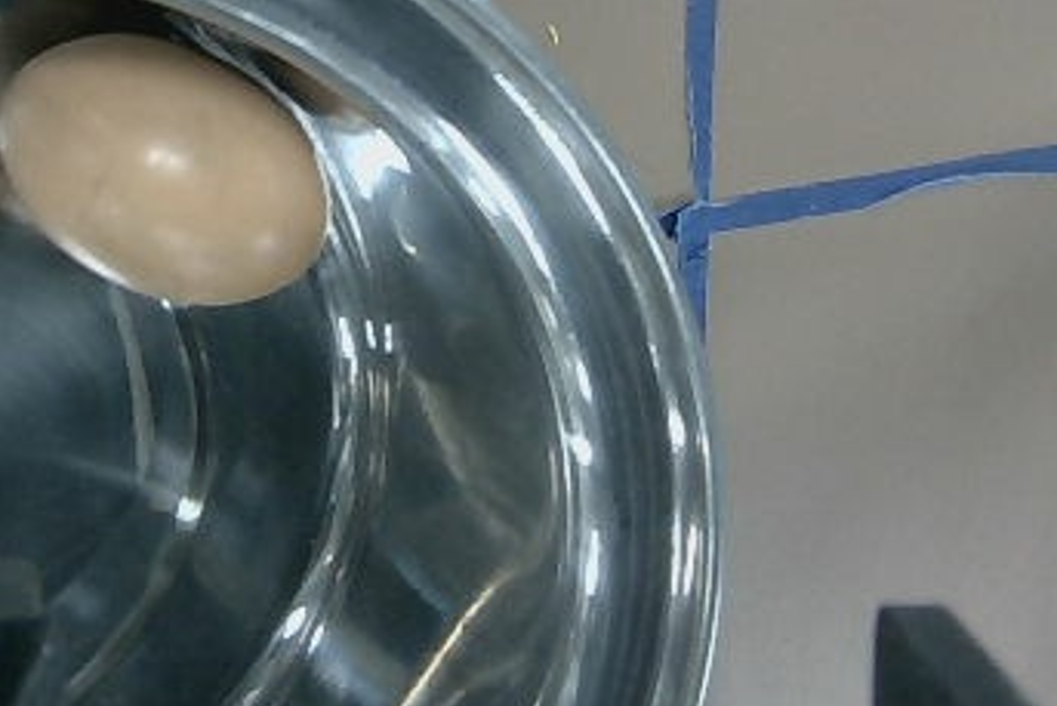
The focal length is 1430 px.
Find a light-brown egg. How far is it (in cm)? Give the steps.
Location: (146, 158)
Endpoints: (110, 274), (216, 62)
Span in the image = sqrt((216 - 110)**2 + (274 - 62)**2) = 237 px
True span ~ 4.5 cm
Depth = focal length * true span / span in the image = 1430 * 4.5 / 237 = 27.2 cm
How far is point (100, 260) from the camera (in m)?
0.263
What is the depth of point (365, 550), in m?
0.292
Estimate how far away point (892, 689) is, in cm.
14.2
